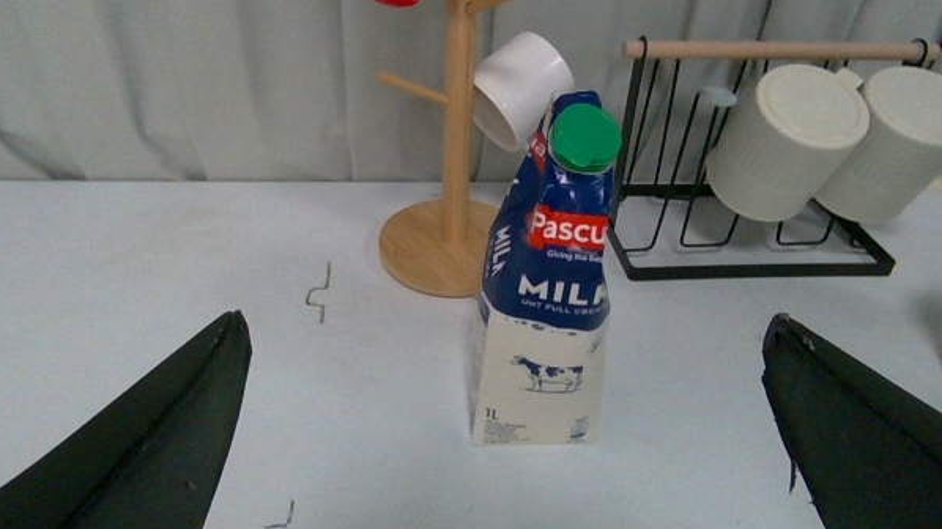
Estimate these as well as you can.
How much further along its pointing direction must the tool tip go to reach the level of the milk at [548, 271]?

163 mm

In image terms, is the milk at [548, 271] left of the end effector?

no

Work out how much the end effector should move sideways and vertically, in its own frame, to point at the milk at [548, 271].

right 45 mm, down 117 mm

